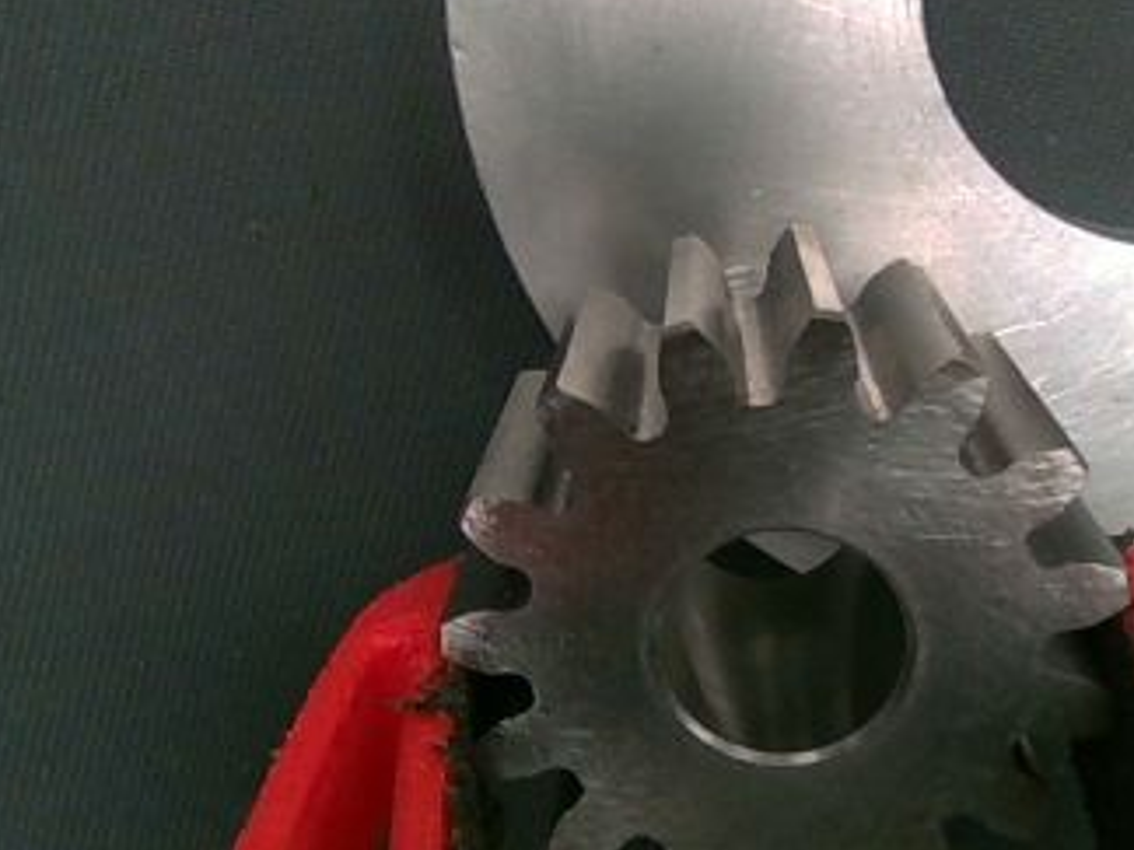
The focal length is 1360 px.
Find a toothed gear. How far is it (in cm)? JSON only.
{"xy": [789, 418], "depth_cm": 7.8}
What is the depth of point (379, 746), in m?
0.079
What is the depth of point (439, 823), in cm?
7.2
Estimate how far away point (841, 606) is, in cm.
9.3
